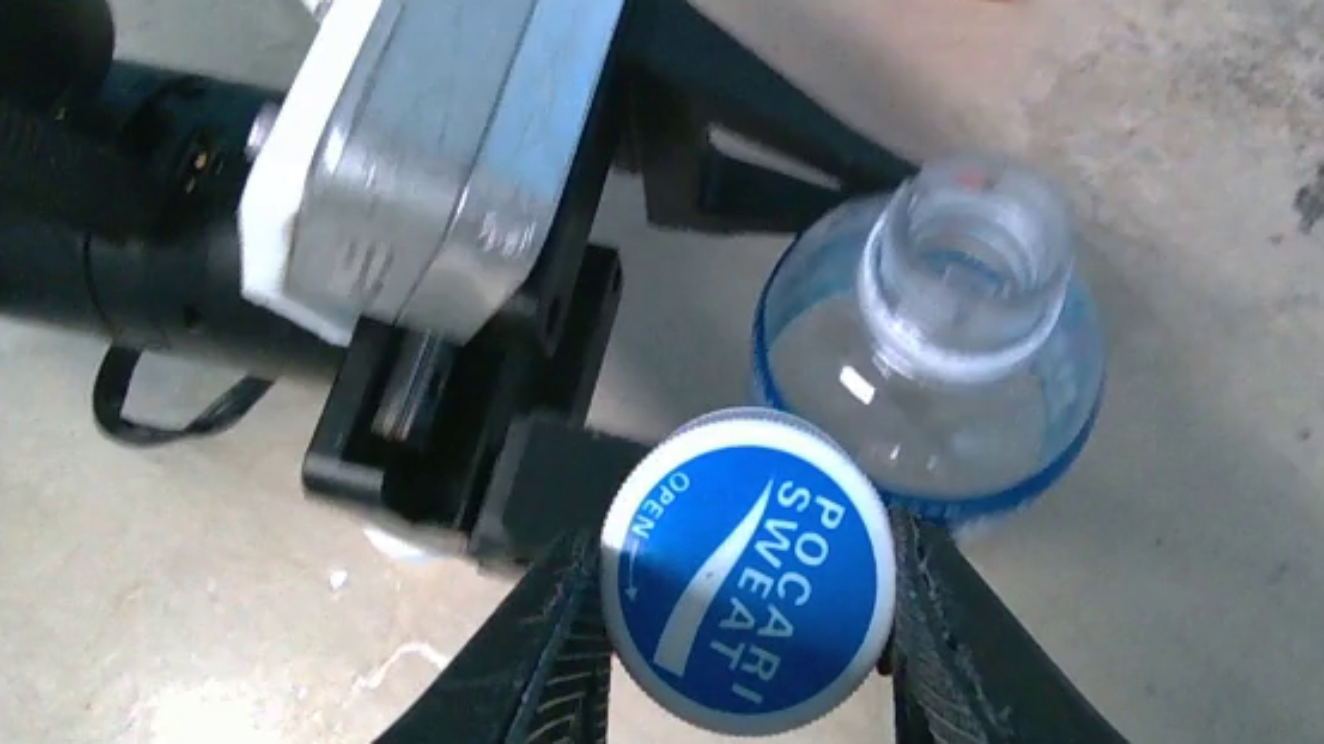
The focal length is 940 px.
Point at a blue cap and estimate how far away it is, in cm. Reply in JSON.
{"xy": [750, 568], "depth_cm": 8.6}
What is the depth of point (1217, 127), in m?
0.323
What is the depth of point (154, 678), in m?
0.254
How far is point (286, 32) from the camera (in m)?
0.350
